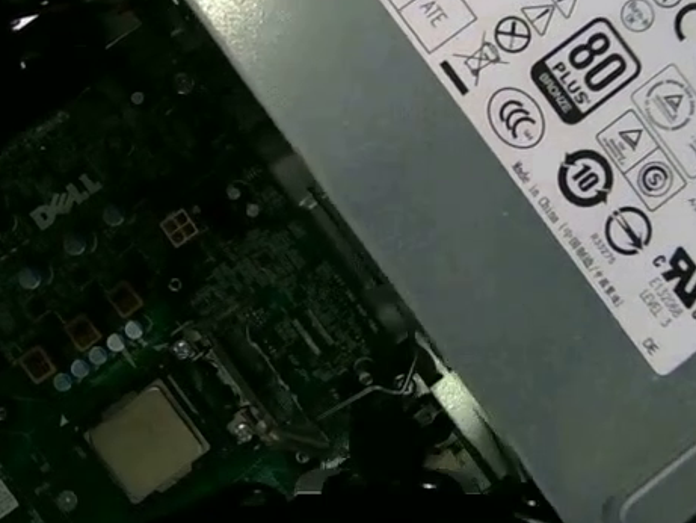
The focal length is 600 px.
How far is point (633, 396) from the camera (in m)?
0.072
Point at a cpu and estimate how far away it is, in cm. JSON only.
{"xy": [150, 442], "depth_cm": 20.2}
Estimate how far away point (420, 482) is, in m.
0.099
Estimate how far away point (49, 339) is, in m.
0.206
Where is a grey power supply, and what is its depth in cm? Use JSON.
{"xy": [535, 46], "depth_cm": 7.3}
